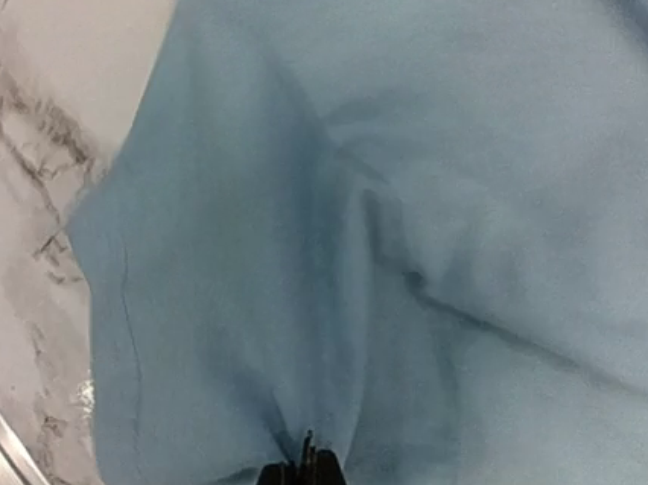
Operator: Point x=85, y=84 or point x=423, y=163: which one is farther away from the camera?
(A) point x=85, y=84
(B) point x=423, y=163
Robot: A
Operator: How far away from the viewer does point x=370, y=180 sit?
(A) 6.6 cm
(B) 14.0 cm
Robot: B
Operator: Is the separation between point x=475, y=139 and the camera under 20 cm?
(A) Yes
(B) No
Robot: A
